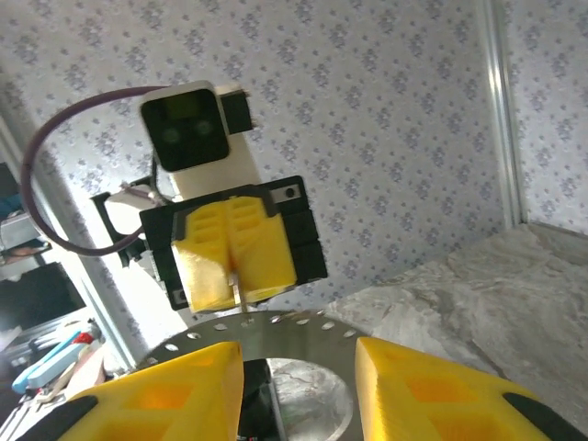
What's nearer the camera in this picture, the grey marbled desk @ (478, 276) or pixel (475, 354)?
pixel (475, 354)

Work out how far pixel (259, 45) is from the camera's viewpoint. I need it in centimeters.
about 73 centimeters

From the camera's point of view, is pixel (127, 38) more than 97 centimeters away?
no

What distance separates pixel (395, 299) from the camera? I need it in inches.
about 30 inches

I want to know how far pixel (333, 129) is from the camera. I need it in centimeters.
about 80 centimeters

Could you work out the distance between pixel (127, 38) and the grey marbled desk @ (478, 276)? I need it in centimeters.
about 85 centimeters

